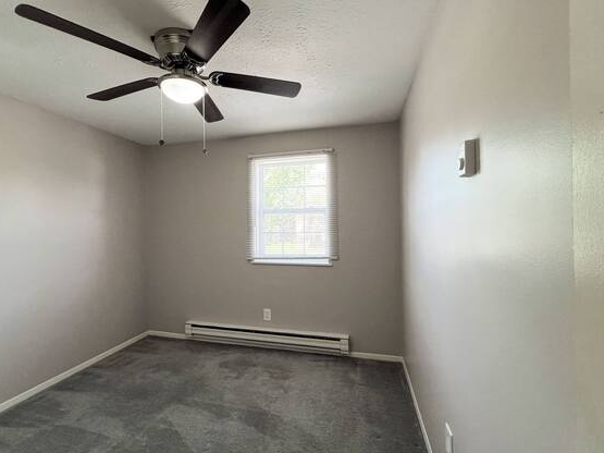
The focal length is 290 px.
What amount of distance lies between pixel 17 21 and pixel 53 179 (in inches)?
61.3

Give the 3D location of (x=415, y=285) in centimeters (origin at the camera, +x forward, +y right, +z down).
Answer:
(219, 82, 43)

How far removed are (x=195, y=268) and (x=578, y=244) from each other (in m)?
3.51

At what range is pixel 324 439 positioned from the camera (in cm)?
189

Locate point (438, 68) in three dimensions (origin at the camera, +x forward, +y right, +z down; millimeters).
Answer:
(1463, 655, -770)

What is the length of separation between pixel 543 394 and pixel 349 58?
72.8 inches

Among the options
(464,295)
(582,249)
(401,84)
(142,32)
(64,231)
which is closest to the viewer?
(582,249)

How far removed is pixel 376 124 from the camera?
306 cm

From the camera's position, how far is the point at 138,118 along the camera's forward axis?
2.71 m

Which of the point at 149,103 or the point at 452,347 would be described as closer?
the point at 452,347

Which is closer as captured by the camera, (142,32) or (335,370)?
(142,32)

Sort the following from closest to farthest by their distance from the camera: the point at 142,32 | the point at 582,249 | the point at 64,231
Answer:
the point at 582,249, the point at 142,32, the point at 64,231

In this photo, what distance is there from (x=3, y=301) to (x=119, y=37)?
2159 mm

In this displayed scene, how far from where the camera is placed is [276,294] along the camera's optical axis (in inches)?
129

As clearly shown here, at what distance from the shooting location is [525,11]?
0.70 meters

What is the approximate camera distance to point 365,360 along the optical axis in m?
2.99

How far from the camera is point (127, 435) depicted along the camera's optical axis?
1.88 metres

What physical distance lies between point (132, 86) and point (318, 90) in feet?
4.25

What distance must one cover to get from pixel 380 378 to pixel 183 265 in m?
2.49

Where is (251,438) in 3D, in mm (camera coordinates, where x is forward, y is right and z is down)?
(1874, -330, 1363)

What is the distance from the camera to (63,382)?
2.51 m

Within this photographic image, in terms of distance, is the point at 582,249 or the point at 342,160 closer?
the point at 582,249

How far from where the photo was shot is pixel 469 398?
1079 mm
